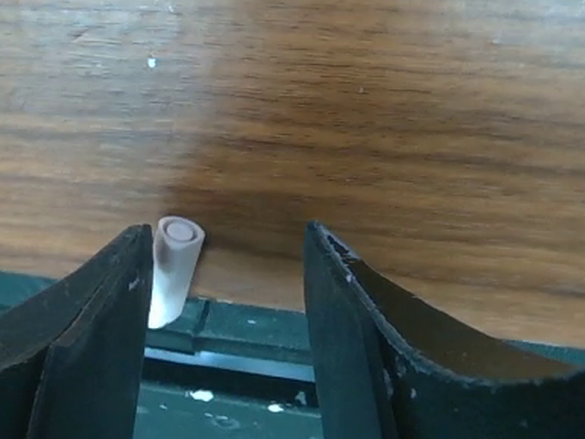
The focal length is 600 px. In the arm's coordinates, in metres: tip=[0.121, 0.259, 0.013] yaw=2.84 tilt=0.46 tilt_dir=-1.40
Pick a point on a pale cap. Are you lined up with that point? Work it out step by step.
Pale cap: at (177, 263)
Where the gripper would land: (230, 226)
Offset right in the picture: about -0.012 m
Offset up in the picture: about -0.008 m
Picture right, in the arm's axes = (cos(yaw), sin(yaw)) = (cos(2.84), sin(2.84)) = (-0.955, 0.297)
Picture up, in the arm's axes = (-sin(yaw), cos(yaw)) = (-0.297, -0.955)
Move = offset right * picture right + offset up * picture up = -0.012 * (-0.955, 0.297) + (-0.008) * (-0.297, -0.955) = (0.014, 0.004) m
New position = tip + move = (0.121, 0.259) + (0.014, 0.004) = (0.135, 0.263) m
Length of the move = sqrt(0.014^2 + 0.004^2) = 0.015 m
Lined up (within 0.02 m)? 0.015 < 0.02, so yes
